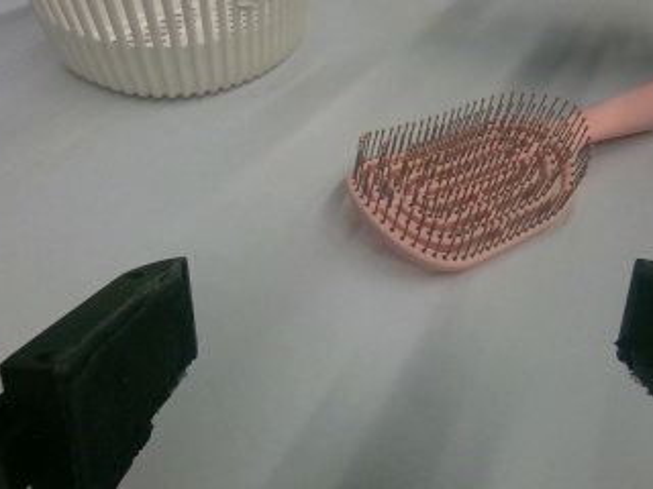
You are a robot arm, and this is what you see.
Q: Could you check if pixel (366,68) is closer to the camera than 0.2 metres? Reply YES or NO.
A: NO
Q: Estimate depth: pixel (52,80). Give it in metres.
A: 0.247 metres
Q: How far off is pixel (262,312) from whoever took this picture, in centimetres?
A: 17.0 centimetres
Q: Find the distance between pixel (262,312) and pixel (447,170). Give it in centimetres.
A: 10.9 centimetres
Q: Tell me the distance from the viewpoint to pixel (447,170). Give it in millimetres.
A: 208 millimetres
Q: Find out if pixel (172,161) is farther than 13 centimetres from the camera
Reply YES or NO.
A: YES
